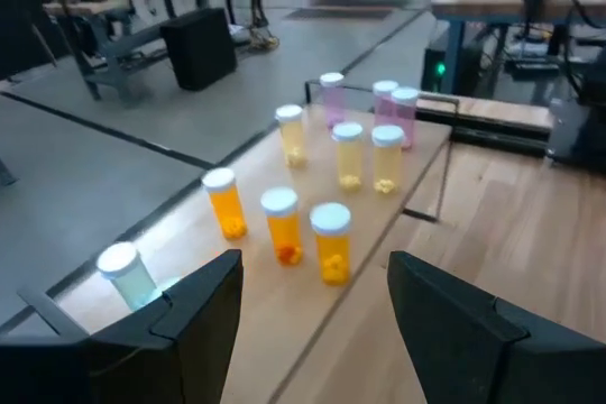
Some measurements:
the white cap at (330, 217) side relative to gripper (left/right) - right
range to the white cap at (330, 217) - 237 millimetres
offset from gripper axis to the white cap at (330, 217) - 16 millimetres to the right, 33 millimetres down
